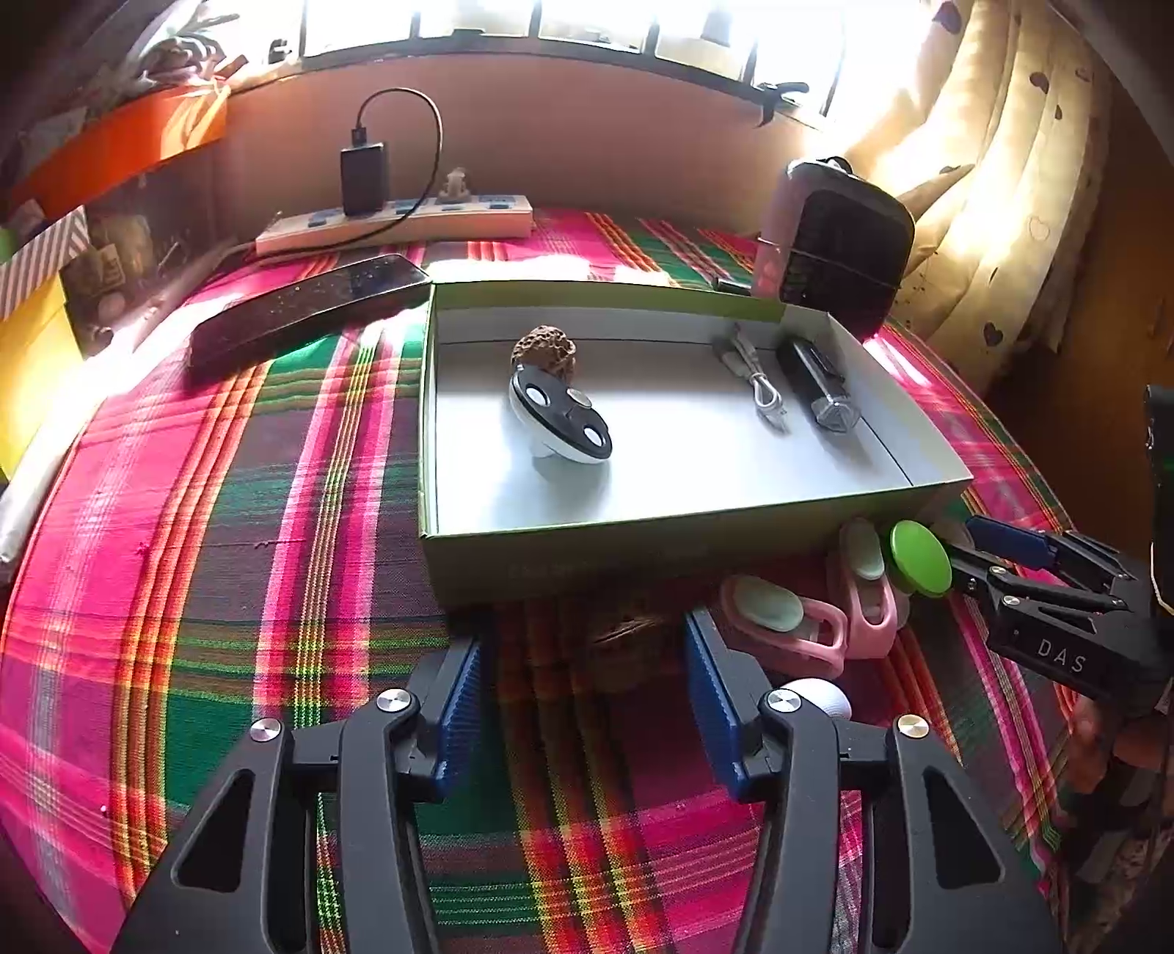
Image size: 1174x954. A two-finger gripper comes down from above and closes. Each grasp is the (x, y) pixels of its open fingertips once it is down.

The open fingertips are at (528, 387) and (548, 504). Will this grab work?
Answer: Yes

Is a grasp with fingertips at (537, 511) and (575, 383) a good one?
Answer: Yes

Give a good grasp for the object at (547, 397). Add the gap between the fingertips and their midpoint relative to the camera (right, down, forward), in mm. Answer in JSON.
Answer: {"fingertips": [[536, 521], [571, 377]], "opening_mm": 82, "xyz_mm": [-11, -23, 170]}

